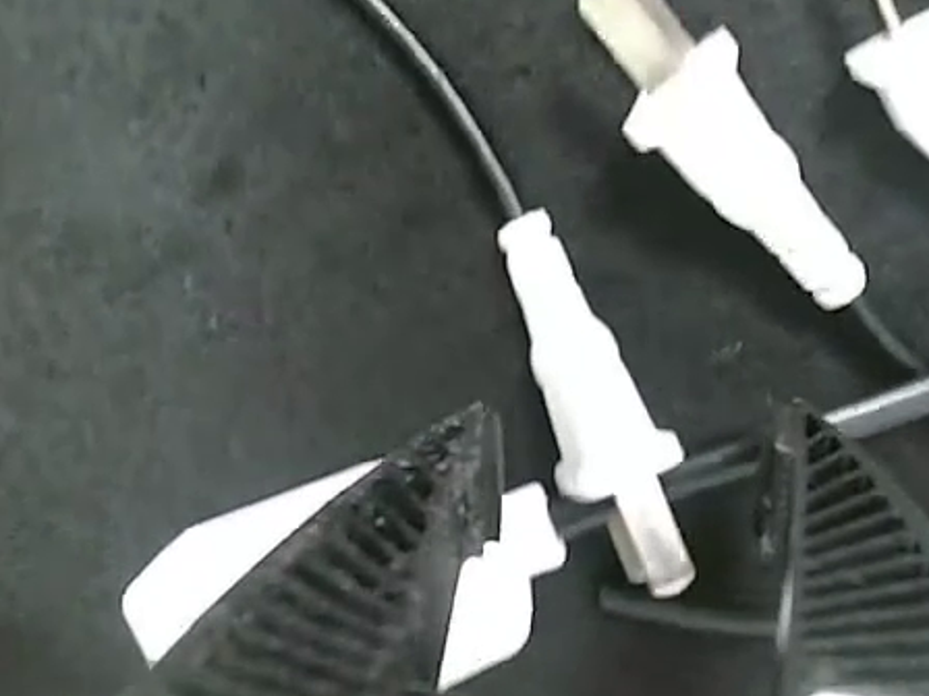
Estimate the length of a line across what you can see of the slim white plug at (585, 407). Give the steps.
True size ≈ 5.0 cm
Edge pixels: (508, 273), (687, 583)
Size in pixels = √((687 − 508)² + (583 − 273)²) = 358 px
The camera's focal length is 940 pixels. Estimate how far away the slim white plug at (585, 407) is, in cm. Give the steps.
Depth = focal length × true size / size in pixels = 940 × 5.0 / 358 = 13.1 cm
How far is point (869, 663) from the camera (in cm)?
8.5
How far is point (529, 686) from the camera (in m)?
0.148
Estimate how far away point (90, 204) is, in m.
0.133
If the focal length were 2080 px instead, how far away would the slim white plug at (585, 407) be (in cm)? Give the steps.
Depth = focal length × true size / size in pixels = 2080 × 5.0 / 358 = 29.1 cm
